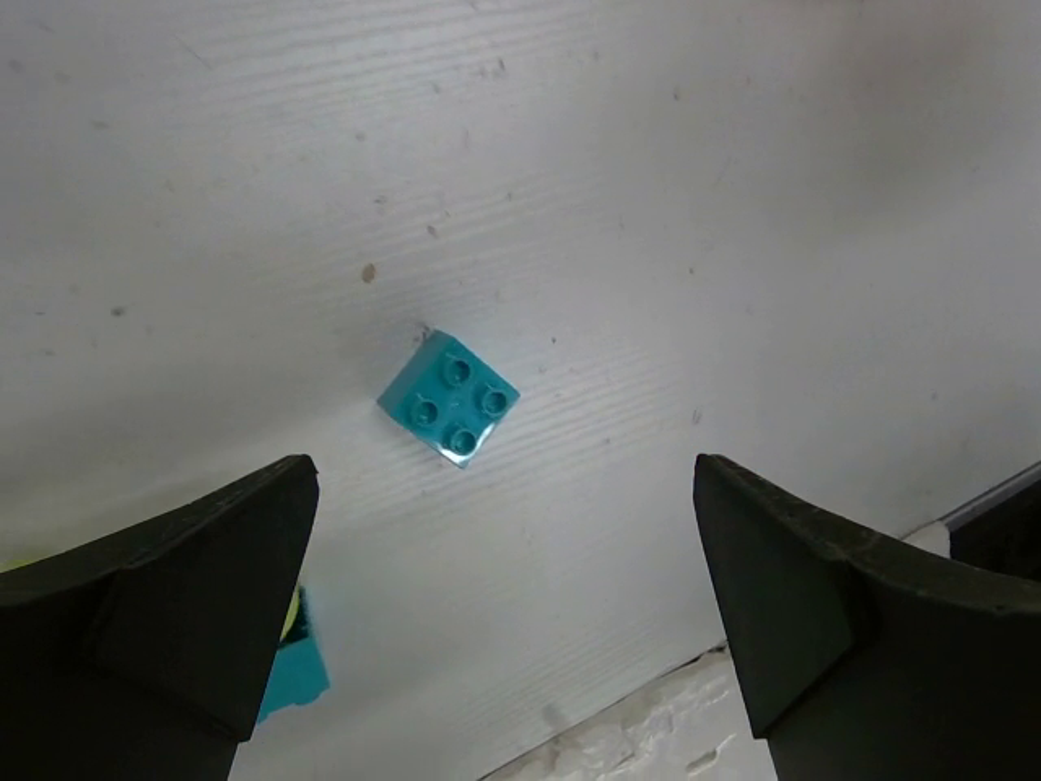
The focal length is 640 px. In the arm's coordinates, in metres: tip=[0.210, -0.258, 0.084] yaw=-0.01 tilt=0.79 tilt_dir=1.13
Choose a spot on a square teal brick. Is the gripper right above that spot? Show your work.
Square teal brick: pixel (446, 397)
Going straight down, the gripper lands at: (440, 424)
Offset right in the image ≈ 0.002 m
Offset up in the image ≈ 0.008 m
Image right, in the arm's axes = (cos(yaw), sin(yaw)) = (cos(-0.01), sin(-0.01)) = (1.000, -0.010)
Image up, in the arm's axes = (-sin(yaw), cos(yaw)) = (0.010, 1.000)
Move = offset right × image right + offset up × image up = 0.002 × (1.000, -0.010) + 0.008 × (0.010, 1.000) = (0.002, 0.008) m
Goal = tip + move = (0.210, -0.258) + (0.002, 0.008) = (0.212, -0.250) m
Distance to move = √(0.002² + 0.008²) = 0.008 m
Lined up (within 0.02 m)? 0.008 < 0.02, so yes
